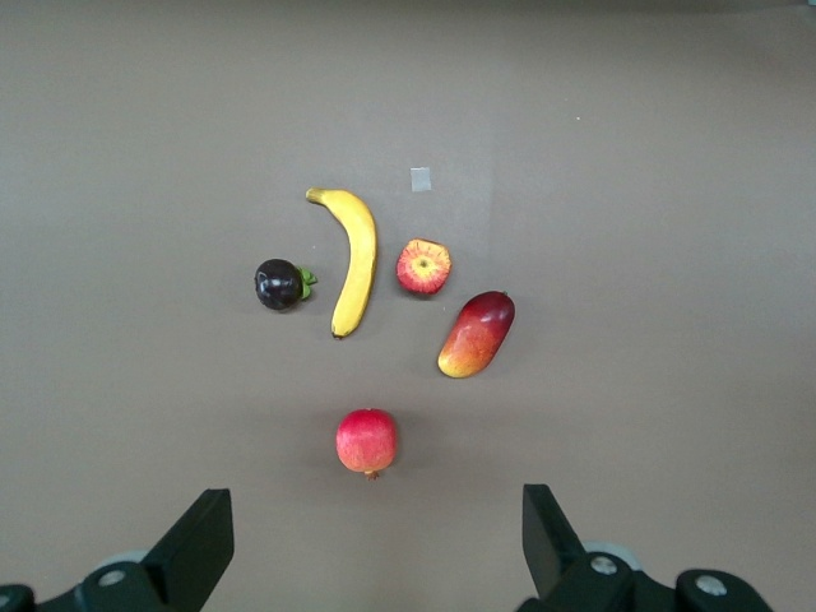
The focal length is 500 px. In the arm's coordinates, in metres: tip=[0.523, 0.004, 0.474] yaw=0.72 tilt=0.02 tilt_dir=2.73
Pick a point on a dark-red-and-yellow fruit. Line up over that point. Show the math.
Dark-red-and-yellow fruit: at (482, 324)
Spot straight below the gripper: (407, 333)
Gap right in the picture ~ 0.090 m
Gap up in the picture ~ 0.016 m
Picture right, in the arm's axes = (cos(yaw), sin(yaw)) = (cos(0.72), sin(0.72)) = (0.752, 0.659)
Picture up, in the arm's axes = (-sin(yaw), cos(yaw)) = (-0.659, 0.752)
Move = gap right * picture right + gap up * picture up = 0.090 * (0.752, 0.659) + 0.016 * (-0.659, 0.752) = (0.057, 0.071) m
Target = tip + move = (0.523, 0.004) + (0.057, 0.071) = (0.580, 0.075) m
Length of the move = sqrt(0.057**2 + 0.071**2) = 0.091 m
Lined up already (within 0.02 m)? 0.091 >= 0.02, so no
